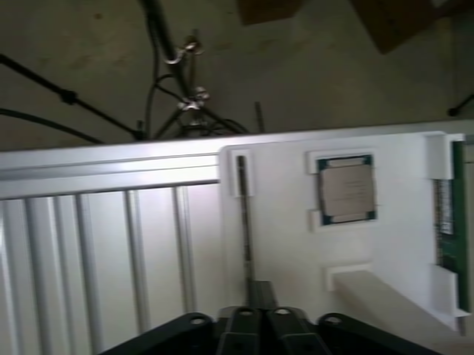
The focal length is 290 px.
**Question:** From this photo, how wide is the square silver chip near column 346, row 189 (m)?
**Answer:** 0.044

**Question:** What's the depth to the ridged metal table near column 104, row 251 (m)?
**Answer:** 0.234

